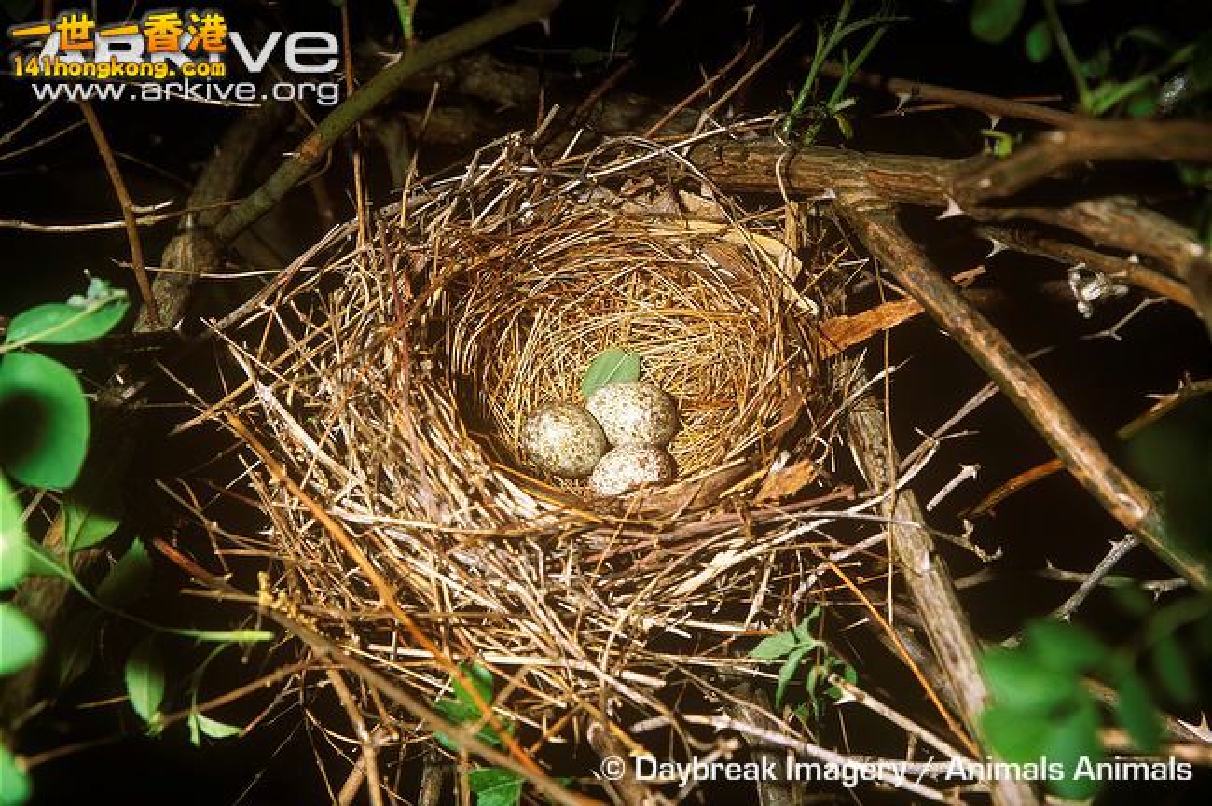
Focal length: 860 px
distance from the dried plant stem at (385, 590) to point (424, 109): 13 cm.
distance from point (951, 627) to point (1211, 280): 8 cm.
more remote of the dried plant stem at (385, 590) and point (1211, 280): The dried plant stem at (385, 590).
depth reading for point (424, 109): 24 cm.
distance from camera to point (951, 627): 18 cm.
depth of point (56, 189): 25 cm.
